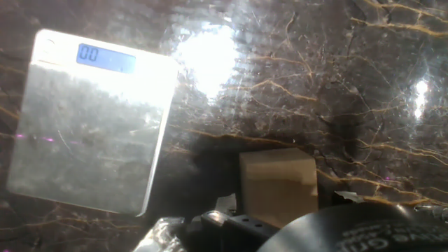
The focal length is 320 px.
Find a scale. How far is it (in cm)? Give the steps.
Pixel: (100, 86)
Opposite edges: (75, 204), (109, 43)
Size in the image = √((109 - 75)² + (204 - 43)²) = 165 px
Actual size ≈ 12.5 cm
Distance from the camera = focal length × actual size / size in the image = 320 × 12.5 / 165 = 24.2 cm
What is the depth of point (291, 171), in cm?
21.4
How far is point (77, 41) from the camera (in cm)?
23.8
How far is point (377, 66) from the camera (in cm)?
26.2
